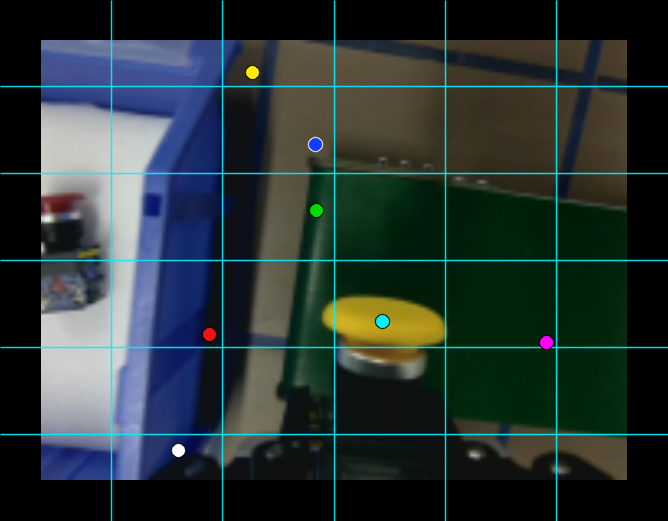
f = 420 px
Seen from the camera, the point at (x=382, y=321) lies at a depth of 13.4 centimeters.
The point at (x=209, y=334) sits 33.9 centimeters from the camera.
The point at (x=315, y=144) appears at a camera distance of 31.9 centimeters.
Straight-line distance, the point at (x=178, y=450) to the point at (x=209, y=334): 8.5 centimeters.
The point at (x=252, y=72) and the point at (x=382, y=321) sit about 25.0 centimeters from each other.
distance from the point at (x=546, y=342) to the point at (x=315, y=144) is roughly 21.0 centimeters
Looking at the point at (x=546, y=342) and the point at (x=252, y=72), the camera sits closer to the point at (x=546, y=342).
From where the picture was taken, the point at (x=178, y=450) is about 30.3 centimeters away.
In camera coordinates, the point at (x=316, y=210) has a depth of 25.6 centimeters.
